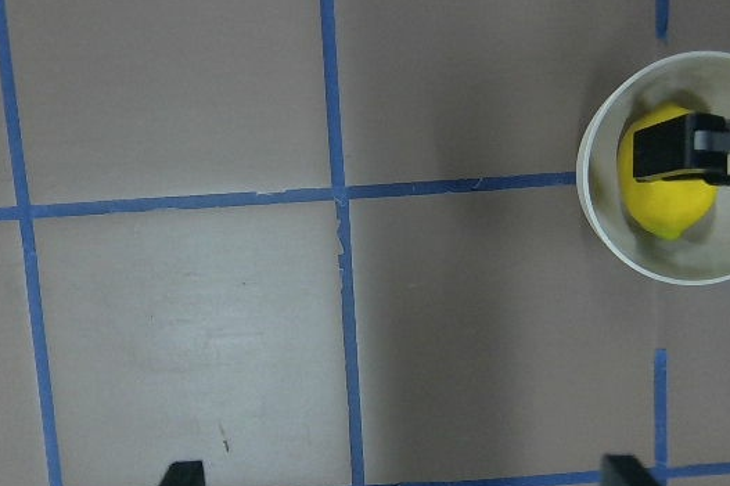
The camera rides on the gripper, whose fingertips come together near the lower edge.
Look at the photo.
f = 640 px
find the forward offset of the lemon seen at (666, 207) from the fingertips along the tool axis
0.278 m

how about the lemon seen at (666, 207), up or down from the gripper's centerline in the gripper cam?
up

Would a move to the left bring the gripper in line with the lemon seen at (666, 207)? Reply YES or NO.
NO

